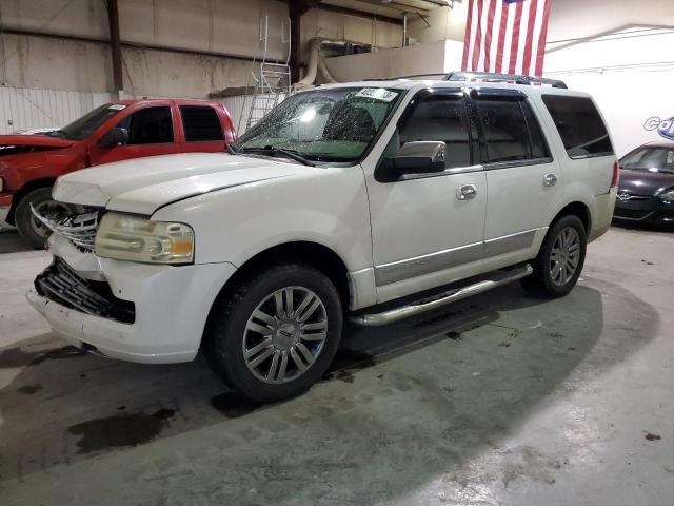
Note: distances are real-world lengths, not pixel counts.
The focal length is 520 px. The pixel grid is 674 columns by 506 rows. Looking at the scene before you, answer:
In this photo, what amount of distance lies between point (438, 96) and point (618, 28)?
1056 cm

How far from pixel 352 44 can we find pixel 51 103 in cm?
885

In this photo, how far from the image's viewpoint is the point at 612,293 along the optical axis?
5.01 metres

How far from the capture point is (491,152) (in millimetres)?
3746

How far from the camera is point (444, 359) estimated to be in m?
3.50

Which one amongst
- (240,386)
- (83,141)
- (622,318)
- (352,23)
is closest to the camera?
(240,386)

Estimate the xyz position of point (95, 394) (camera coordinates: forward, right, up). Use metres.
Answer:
(3.01, -1.39, -0.81)

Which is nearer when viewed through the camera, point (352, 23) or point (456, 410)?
point (456, 410)

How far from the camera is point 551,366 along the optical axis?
135 inches

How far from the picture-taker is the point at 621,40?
37.7ft

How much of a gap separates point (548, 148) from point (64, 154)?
549 centimetres

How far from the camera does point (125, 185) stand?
2.67 metres

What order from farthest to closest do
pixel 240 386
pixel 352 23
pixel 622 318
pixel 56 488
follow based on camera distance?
pixel 352 23, pixel 622 318, pixel 240 386, pixel 56 488

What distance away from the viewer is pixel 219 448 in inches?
98.3

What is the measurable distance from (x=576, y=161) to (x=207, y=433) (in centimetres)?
364

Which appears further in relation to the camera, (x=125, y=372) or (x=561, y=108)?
(x=561, y=108)

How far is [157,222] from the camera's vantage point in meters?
2.42

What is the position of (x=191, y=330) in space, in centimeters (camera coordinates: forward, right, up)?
(251, -70, -37)

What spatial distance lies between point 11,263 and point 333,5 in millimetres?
13390

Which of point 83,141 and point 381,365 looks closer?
point 381,365

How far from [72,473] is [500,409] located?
2.15 metres

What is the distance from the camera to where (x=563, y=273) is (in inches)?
185

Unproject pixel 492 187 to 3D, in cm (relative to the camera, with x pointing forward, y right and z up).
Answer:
(370, 110, 47)
